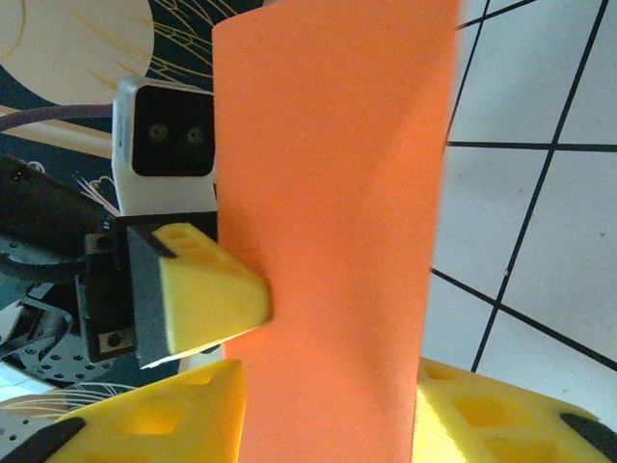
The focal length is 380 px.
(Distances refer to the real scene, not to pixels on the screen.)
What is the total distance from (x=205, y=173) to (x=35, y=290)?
0.145 m

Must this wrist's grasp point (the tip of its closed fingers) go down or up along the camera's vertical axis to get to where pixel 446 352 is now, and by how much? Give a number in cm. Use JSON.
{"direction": "down", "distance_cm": 4.9}

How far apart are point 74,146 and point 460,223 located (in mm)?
645

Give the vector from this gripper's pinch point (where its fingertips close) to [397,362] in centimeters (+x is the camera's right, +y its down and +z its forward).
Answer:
(1.8, -0.6, -0.7)

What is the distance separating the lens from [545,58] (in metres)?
0.238

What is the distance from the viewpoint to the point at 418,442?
0.232 ft

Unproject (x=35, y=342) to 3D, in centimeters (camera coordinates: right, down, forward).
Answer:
(-18.1, 7.1, 25.0)

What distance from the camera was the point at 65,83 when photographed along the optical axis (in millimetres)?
623

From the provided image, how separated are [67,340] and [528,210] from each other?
11.99 inches

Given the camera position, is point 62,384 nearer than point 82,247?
No

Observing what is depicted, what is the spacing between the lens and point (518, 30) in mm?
263

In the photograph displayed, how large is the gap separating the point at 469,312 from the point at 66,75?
2.300 feet

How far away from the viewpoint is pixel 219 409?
0.234 feet

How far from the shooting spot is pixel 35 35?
598mm

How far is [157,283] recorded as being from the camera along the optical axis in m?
0.133

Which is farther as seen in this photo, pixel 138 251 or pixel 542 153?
pixel 542 153

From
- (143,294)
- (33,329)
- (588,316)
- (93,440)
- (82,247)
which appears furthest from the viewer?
(33,329)

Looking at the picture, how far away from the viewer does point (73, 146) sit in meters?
0.645

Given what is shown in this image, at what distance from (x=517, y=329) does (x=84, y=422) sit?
0.745 ft

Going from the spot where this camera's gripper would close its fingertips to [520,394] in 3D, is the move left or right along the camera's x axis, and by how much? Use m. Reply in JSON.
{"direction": "right", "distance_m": 0.036}

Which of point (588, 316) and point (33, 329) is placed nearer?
point (588, 316)

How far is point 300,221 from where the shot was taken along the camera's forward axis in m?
0.111

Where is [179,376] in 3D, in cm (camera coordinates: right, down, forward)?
(-2.7, 3.0, 8.0)

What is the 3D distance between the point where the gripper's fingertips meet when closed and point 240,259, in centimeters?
5.8

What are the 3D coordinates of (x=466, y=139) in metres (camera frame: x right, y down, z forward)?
(0.121, -0.074, 0.291)

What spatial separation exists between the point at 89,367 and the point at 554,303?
0.306 meters

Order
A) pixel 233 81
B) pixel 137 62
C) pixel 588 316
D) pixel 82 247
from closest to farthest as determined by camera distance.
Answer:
pixel 233 81 < pixel 588 316 < pixel 82 247 < pixel 137 62
